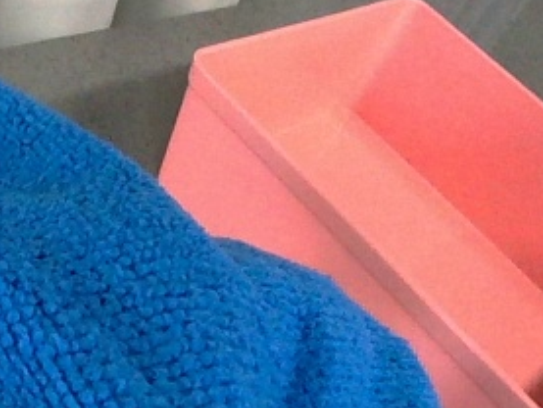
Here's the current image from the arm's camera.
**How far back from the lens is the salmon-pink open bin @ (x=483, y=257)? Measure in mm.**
approximately 640mm

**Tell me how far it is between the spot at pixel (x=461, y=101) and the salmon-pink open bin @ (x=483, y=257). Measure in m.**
approximately 0.121m

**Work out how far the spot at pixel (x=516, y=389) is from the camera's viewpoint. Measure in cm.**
approximately 37.0cm

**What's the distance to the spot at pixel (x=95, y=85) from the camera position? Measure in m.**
approximately 0.585m

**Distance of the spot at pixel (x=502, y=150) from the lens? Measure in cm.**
approximately 63.2cm

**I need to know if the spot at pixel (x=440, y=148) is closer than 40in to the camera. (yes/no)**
yes

